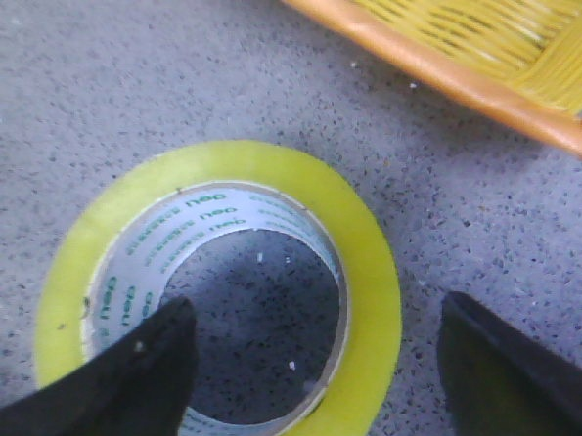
[request] Fingertips: closer than 140mm to the tape @ <201, 193>? Format: JSON
[reply] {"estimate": true}
